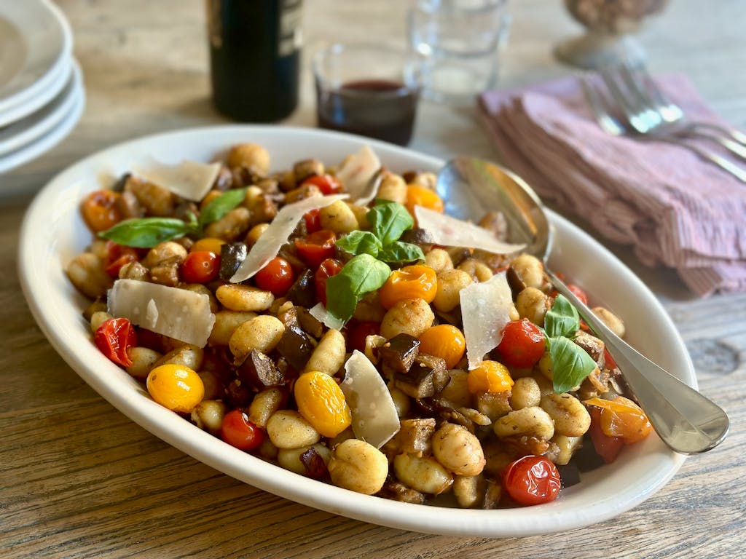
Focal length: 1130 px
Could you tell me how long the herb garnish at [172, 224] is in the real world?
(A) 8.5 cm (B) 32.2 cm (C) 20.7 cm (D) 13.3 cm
A
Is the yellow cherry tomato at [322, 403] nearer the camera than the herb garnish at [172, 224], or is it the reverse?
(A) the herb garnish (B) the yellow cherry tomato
B
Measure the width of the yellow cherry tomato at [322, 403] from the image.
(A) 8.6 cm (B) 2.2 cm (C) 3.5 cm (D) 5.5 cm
B
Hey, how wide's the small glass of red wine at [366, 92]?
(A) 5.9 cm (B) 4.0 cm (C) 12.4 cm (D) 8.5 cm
D
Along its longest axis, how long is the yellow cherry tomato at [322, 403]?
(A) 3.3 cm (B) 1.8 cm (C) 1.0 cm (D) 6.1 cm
A
